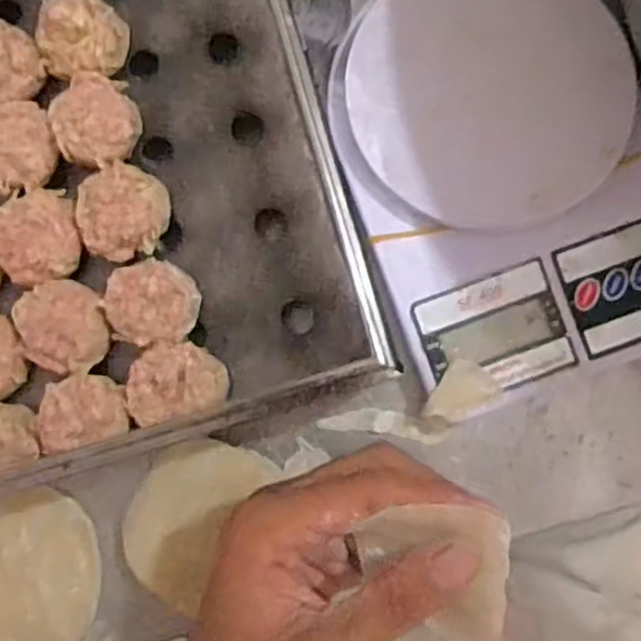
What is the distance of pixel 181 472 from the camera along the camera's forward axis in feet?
1.16

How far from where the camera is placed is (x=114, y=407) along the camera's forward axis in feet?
1.12

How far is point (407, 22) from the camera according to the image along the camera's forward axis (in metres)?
0.34

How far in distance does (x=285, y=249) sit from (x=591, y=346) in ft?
0.51

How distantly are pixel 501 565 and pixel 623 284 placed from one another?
158 millimetres

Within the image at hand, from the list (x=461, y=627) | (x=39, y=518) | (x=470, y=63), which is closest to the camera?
(x=461, y=627)

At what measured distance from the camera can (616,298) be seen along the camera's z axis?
0.35m

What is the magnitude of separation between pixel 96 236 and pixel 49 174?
0.04 metres

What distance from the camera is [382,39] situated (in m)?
0.34

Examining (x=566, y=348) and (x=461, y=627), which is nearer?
(x=461, y=627)

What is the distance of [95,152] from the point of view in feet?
1.16

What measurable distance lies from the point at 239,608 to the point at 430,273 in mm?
170

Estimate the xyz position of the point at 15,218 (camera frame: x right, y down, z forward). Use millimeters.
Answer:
(-143, -48, 348)

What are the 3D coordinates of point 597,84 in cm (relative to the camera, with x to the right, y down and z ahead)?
(13.1, -11.2, 33.9)

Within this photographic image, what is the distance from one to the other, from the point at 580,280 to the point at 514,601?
10.19 inches

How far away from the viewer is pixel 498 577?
0.865 feet

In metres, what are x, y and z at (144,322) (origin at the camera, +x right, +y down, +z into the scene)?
(-0.081, 0.000, 0.342)

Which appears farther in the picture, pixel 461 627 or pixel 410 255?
pixel 410 255

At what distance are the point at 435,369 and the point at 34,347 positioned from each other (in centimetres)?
18.9

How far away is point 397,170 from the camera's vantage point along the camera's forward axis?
343 millimetres

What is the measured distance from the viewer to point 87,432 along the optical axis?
0.34 meters

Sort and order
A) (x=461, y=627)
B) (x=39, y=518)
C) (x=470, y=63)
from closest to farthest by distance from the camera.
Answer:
(x=461, y=627) < (x=470, y=63) < (x=39, y=518)
